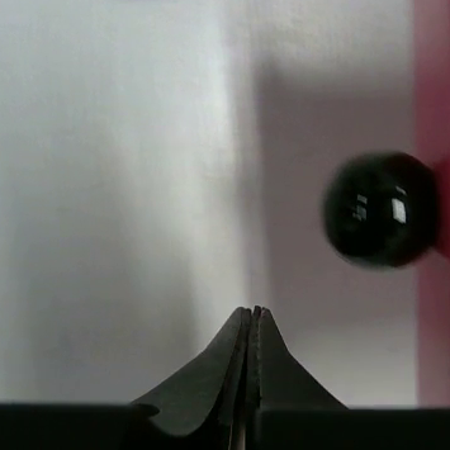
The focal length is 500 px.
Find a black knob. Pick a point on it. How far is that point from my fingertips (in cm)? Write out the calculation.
Where the fingertips would meet: at (251, 320), depth ≈ 14.9 cm
Black knob: at (380, 200), depth ≈ 11.6 cm
Ahead = object depth − fingertip depth = 11.6 − 14.9 = -3.3 cm
Right of the fingertips ≈ 3.2 cm
Down from the fingertips ≈ -3.1 cm
Total distance = √(ahead² + right² + down²) = √((-3.3)² + 3.2² + (-3.1)²) = 5.5 cm
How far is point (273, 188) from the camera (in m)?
0.231
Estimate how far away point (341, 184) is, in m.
0.121
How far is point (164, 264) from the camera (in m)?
0.229
